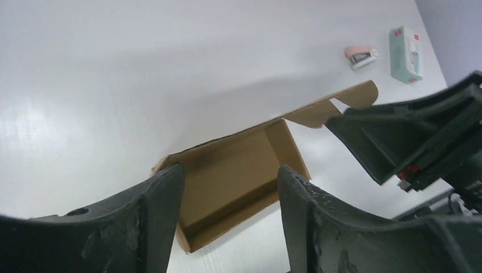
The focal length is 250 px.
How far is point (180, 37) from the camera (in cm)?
35.3
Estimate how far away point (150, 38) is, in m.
0.336
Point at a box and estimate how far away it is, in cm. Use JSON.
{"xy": [406, 53], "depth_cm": 50.3}
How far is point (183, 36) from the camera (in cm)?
35.6
